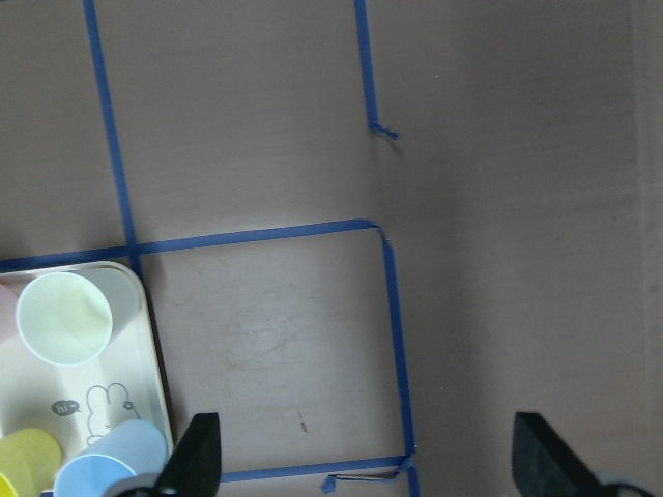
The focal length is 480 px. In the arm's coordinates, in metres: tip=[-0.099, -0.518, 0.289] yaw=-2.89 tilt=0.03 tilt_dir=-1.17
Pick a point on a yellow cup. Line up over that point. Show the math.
Yellow cup: at (31, 455)
Spot straight below the gripper: (351, 286)
Gap right in the picture ≈ -0.293 m
Gap up in the picture ≈ -0.144 m
Picture right, in the arm's axes = (cos(yaw), sin(yaw)) = (cos(-2.89), sin(-2.89)) = (-0.969, -0.249)
Picture up, in the arm's axes = (-sin(yaw), cos(yaw)) = (0.249, -0.969)
Move = gap right * picture right + gap up * picture up = -0.293 * (-0.969, -0.249) + (-0.144) * (0.249, -0.969) = (0.248, 0.212) m
Target = tip + move = (-0.099, -0.518) + (0.248, 0.212) = (0.149, -0.306) m
Length of the move = sqrt(0.248^2 + 0.212^2) = 0.326 m
Lined up already (within 0.02 m)? 0.326 >= 0.02, so no
